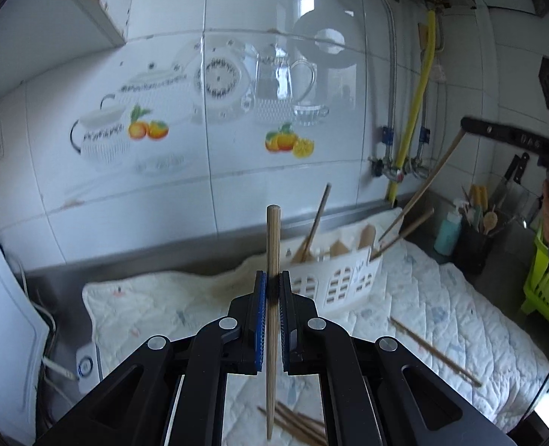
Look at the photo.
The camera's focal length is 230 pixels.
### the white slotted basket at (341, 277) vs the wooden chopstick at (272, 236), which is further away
The white slotted basket is further.

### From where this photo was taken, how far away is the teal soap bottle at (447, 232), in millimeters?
The camera is 502 mm from the teal soap bottle at (447, 232).

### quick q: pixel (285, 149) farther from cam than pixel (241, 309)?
Yes

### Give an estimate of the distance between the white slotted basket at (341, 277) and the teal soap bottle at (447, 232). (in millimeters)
About 410 mm, straight-line.

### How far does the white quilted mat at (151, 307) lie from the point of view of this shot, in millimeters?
I'd say 373 mm.

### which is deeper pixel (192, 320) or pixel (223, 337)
Pixel (192, 320) lies farther out.

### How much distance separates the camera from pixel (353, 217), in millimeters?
That's 514 mm.

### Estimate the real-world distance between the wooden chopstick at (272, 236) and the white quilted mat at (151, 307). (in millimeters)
They're about 365 mm apart.

